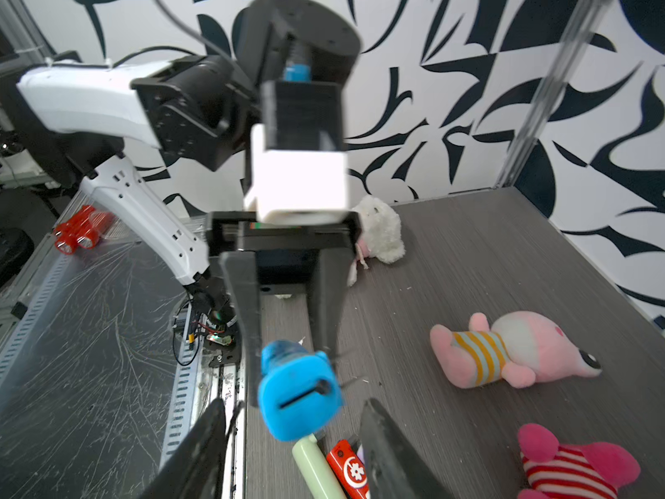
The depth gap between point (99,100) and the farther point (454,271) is 0.376 metres.
